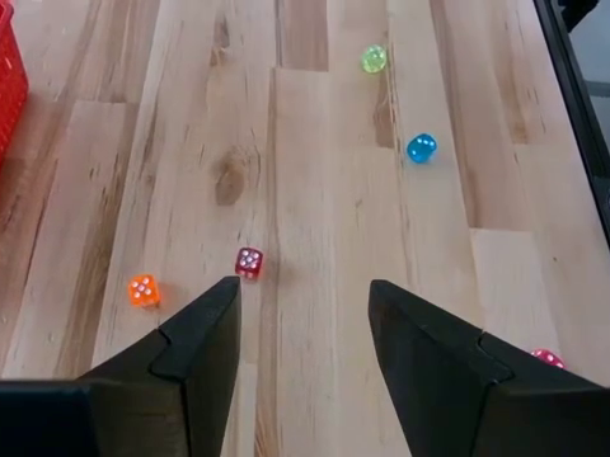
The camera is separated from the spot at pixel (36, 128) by twenty-six centimetres.
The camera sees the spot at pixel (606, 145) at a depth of thirty-two centimetres.
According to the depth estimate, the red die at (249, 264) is twenty-three centimetres from the camera.
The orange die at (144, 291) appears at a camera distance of twenty-two centimetres.
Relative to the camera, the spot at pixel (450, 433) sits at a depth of seven centimetres.
